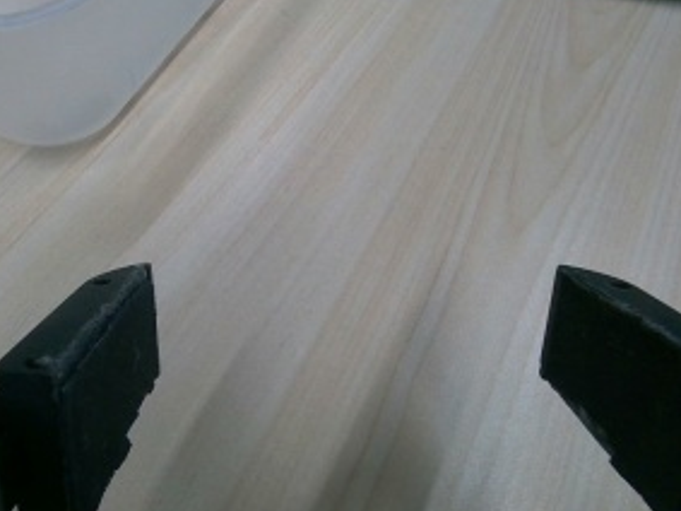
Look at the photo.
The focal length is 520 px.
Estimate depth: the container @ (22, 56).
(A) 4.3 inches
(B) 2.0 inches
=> A
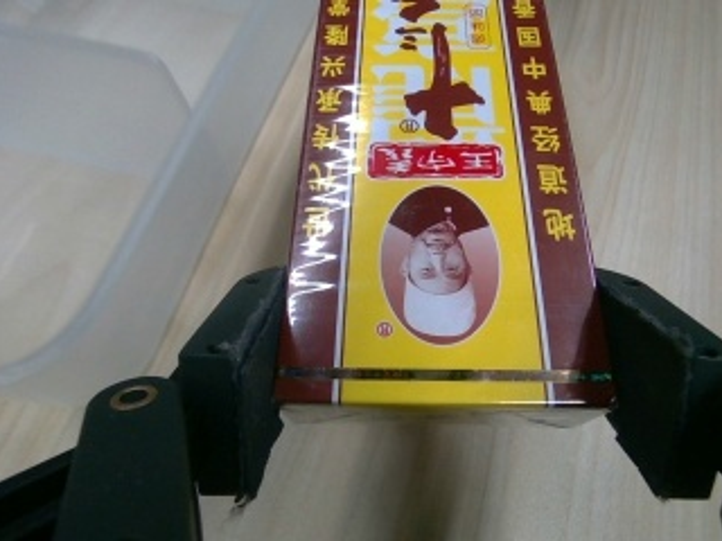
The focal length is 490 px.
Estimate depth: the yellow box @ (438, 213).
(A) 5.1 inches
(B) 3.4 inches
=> B
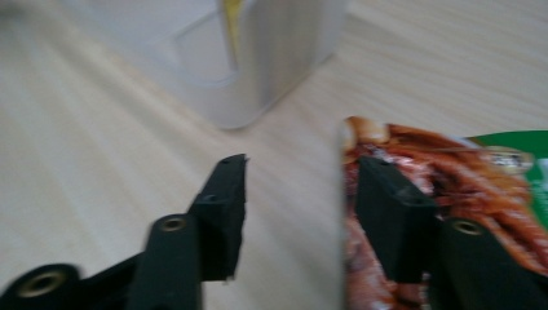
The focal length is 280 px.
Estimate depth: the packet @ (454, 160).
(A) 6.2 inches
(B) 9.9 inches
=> A
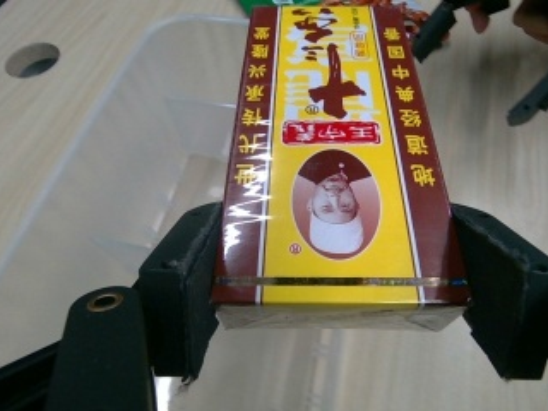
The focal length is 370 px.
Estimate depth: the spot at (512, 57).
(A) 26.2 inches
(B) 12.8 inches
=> B
